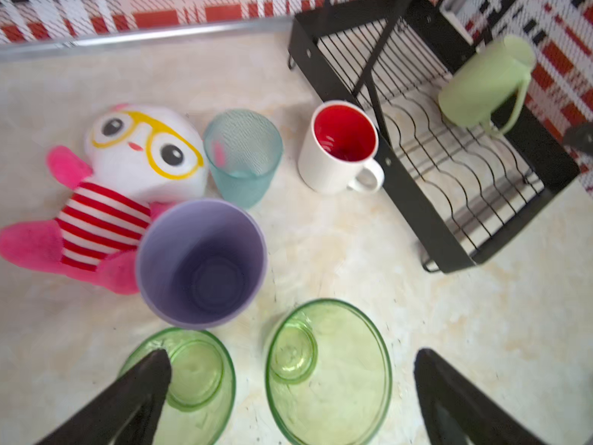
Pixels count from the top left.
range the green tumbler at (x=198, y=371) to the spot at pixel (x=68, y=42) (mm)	476
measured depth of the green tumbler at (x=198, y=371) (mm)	262
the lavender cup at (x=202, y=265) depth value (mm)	294
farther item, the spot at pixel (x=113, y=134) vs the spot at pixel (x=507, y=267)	spot at pixel (x=507, y=267)
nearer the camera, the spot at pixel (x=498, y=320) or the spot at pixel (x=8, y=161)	spot at pixel (x=8, y=161)
